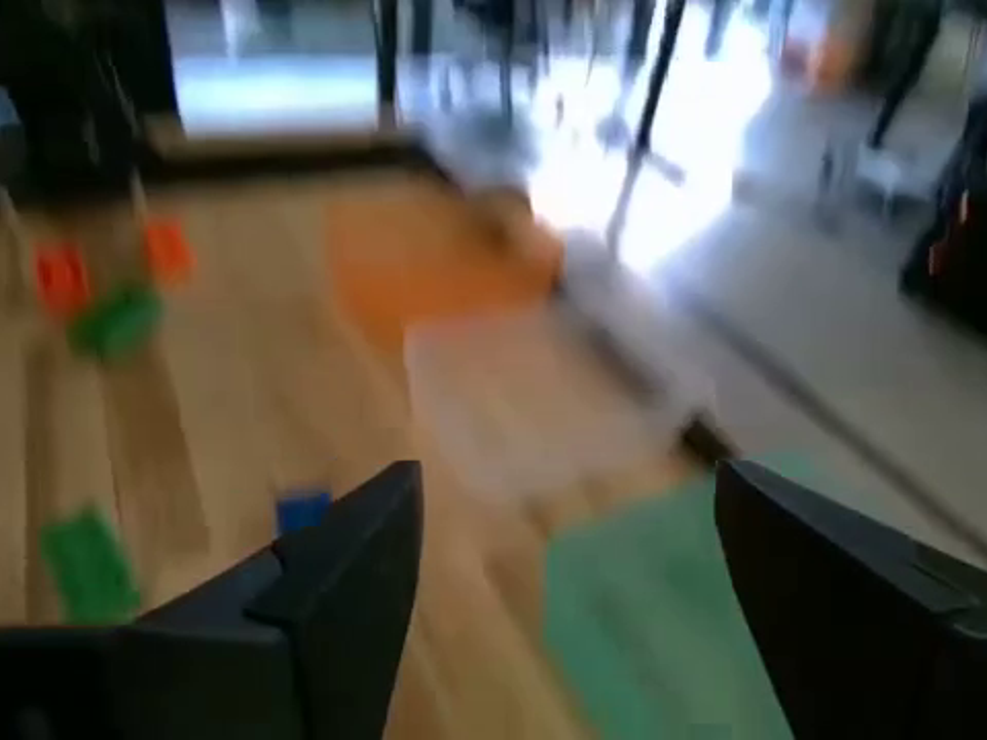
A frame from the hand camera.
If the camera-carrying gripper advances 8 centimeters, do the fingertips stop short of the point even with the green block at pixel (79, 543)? Yep
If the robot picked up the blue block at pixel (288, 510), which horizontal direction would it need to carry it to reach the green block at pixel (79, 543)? left
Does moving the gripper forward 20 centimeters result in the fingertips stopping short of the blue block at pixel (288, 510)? Yep
